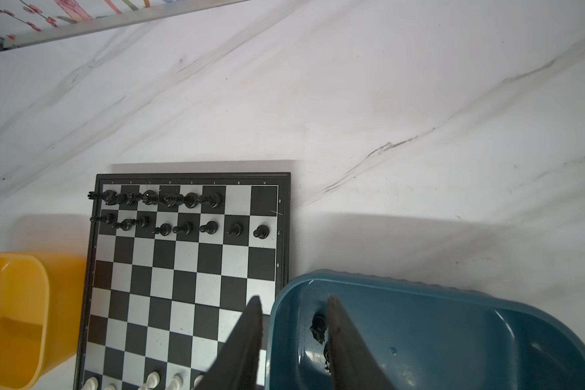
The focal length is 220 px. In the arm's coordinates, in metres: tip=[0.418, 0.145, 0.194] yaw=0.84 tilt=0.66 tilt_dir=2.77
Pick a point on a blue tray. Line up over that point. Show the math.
Blue tray: at (463, 336)
Spot straight below the gripper: (328, 248)
Gap right in the image ~ 0.135 m
Gap up in the image ~ -0.078 m
Image right, in the arm's axes = (cos(yaw), sin(yaw)) = (cos(0.84), sin(0.84)) = (0.667, 0.745)
Image up, in the arm's axes = (-sin(yaw), cos(yaw)) = (-0.745, 0.667)
Move = gap right * image right + gap up * image up = 0.135 * (0.667, 0.745) + (-0.078) * (-0.745, 0.667) = (0.148, 0.049) m
Goal = tip + move = (0.418, 0.145) + (0.148, 0.049) = (0.566, 0.194) m
Length of the move = sqrt(0.148**2 + 0.049**2) = 0.156 m
Already lined up (within 0.02 m)? 0.156 >= 0.02, so no
